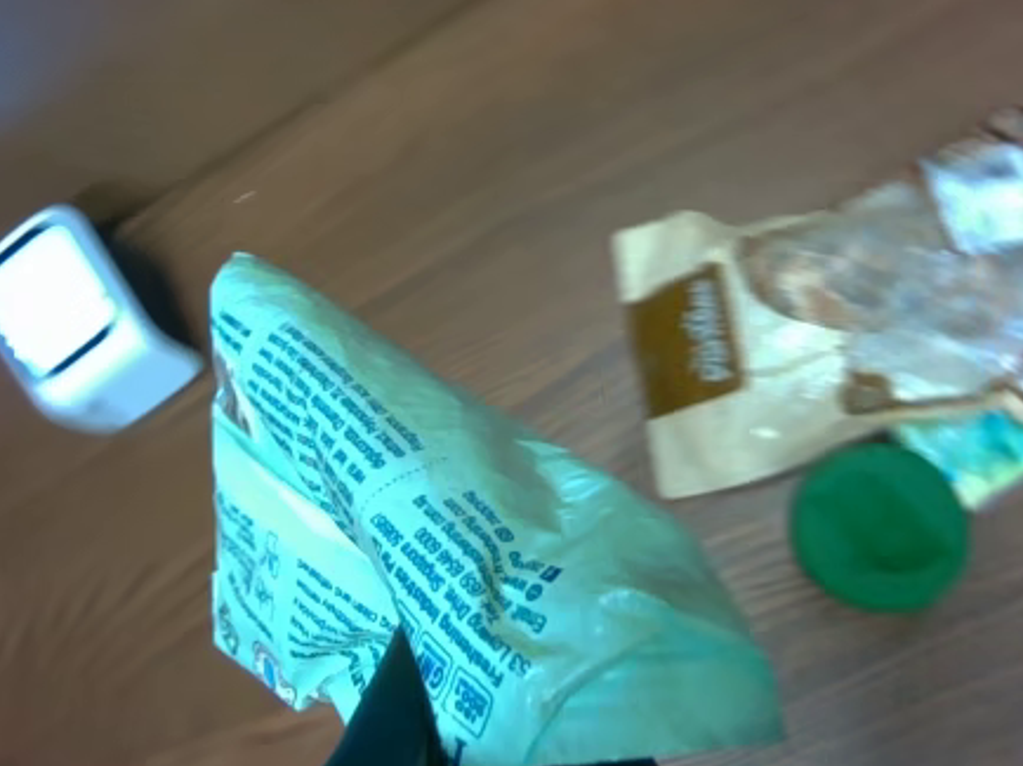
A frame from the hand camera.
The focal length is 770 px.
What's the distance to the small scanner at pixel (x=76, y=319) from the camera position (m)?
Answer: 0.479 m
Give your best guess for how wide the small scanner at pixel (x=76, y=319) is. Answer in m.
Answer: 0.139 m
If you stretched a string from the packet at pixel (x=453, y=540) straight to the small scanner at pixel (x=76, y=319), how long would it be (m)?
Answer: 0.484 m
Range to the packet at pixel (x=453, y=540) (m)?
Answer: 0.081 m
